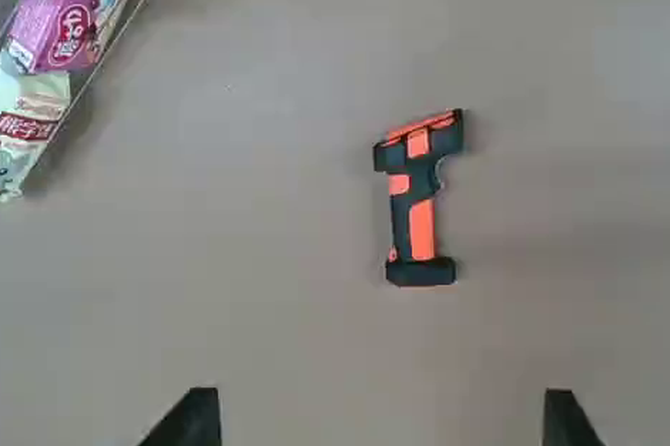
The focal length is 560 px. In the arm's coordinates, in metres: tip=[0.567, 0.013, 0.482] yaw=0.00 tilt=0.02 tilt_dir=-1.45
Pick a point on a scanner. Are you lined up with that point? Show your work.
Scanner: at (415, 197)
Spot straight below the gripper: (412, 204)
Offset right in the picture ≈ 0.003 m
Offset up in the picture ≈ 0.008 m
Picture right, in the arm's axes = (cos(yaw), sin(yaw)) = (cos(0.00), sin(0.00)) = (1.000, 0.000)
Picture up, in the arm's axes = (-sin(yaw), cos(yaw)) = (0.000, 1.000)
Move = offset right * picture right + offset up * picture up = 0.003 * (1.000, 0.000) + 0.008 * (0.000, 1.000) = (0.003, 0.008) m
Target = tip + move = (0.567, 0.013) + (0.003, 0.008) = (0.570, 0.021) m
Length of the move = sqrt(0.003^2 + 0.008^2) = 0.009 m
Lined up (within 0.02 m)? 0.009 < 0.02, so yes
